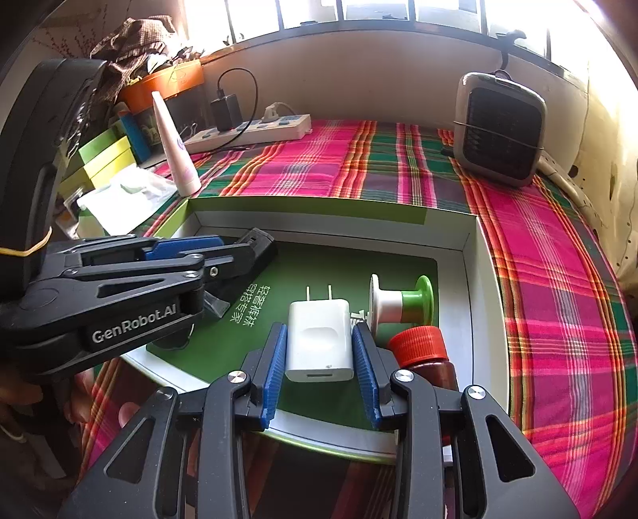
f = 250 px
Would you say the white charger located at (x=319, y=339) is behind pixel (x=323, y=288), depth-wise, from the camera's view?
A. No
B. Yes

A.

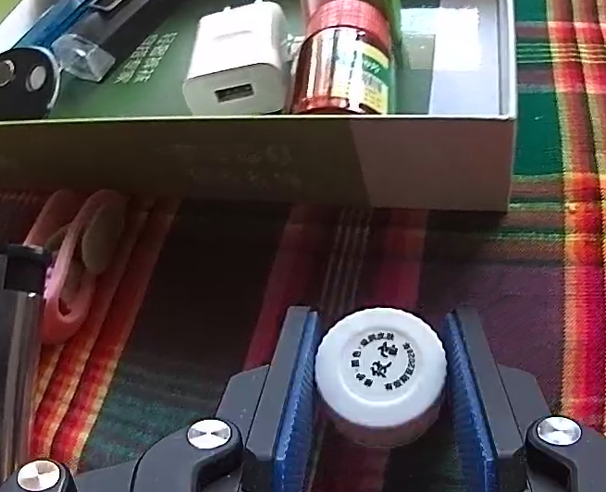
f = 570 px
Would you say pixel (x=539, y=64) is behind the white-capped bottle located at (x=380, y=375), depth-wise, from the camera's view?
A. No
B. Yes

B.

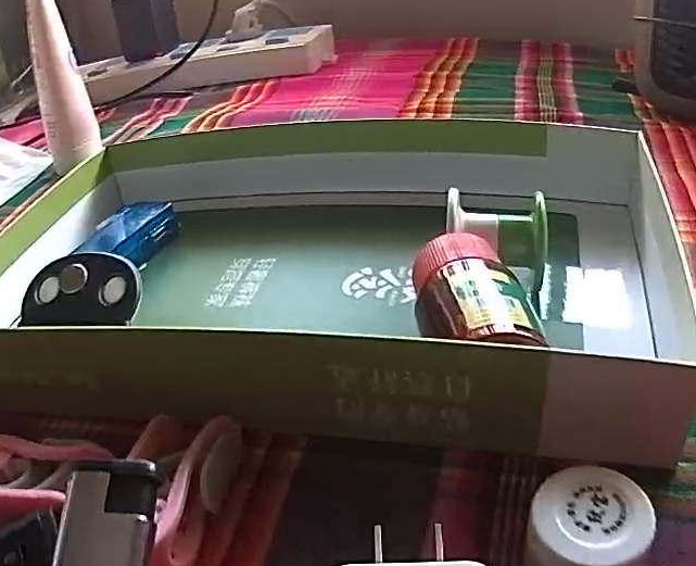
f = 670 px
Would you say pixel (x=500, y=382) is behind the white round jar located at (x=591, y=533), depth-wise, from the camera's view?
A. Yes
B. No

A.

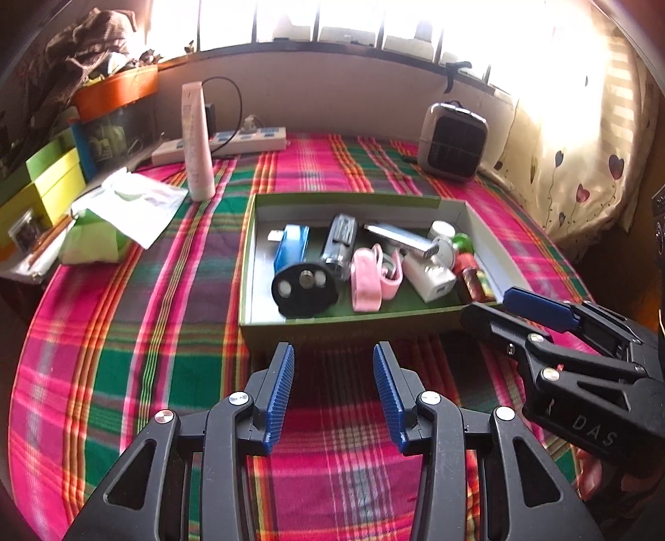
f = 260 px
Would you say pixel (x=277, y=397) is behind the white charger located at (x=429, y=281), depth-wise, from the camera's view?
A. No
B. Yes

A.

